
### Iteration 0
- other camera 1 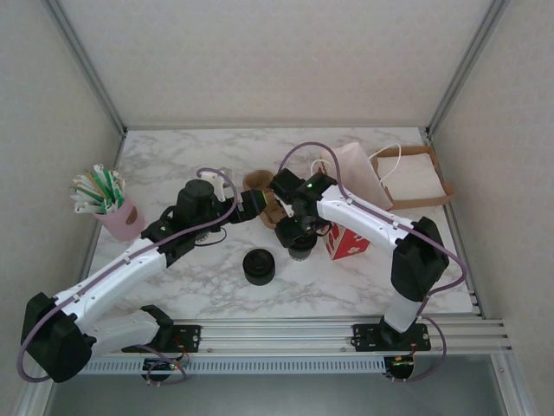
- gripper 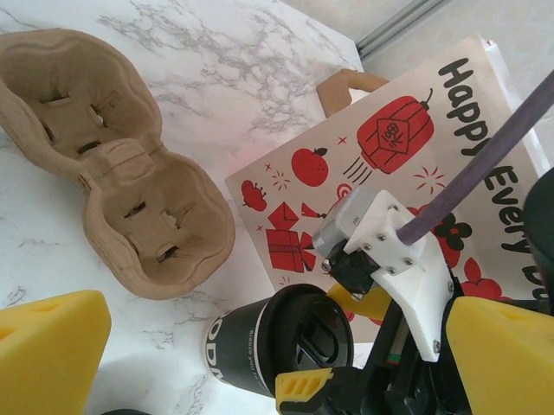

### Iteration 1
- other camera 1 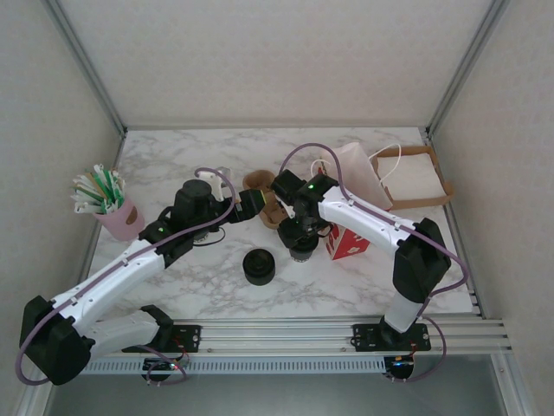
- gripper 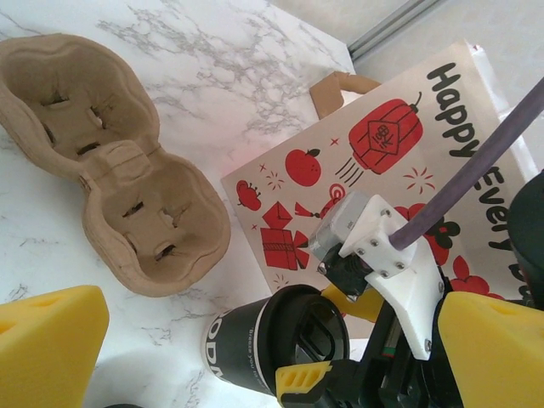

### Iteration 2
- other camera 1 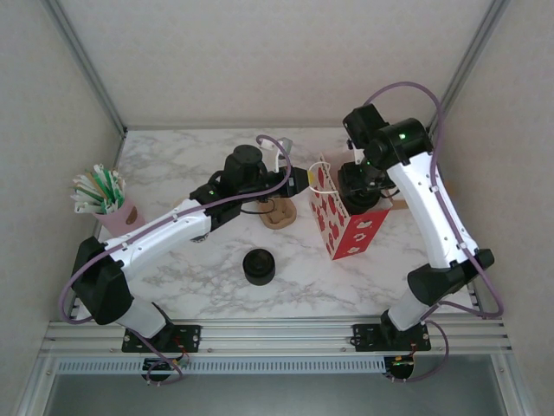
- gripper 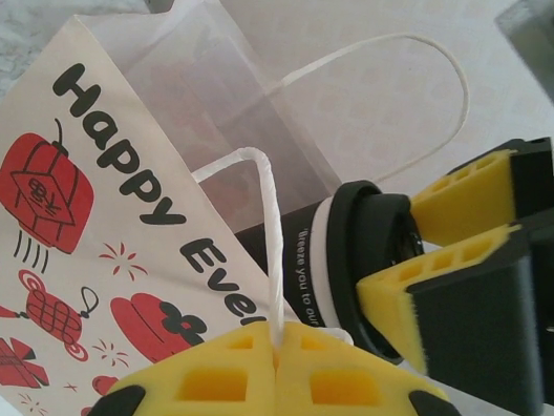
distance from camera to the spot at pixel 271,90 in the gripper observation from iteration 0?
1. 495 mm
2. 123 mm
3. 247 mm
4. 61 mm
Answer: 1. 495 mm
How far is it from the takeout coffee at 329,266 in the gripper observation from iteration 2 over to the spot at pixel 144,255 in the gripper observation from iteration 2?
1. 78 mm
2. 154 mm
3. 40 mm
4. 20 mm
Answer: 1. 78 mm
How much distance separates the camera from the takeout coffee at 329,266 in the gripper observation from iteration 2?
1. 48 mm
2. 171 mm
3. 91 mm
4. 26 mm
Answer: 2. 171 mm
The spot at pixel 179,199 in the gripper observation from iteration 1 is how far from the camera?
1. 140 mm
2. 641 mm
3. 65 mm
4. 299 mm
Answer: 4. 299 mm
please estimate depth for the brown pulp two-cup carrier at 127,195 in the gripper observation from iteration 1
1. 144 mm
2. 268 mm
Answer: 2. 268 mm
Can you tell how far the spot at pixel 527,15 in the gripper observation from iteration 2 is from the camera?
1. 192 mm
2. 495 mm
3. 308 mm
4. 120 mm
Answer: 4. 120 mm
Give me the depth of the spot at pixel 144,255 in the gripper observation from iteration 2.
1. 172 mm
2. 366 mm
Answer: 1. 172 mm
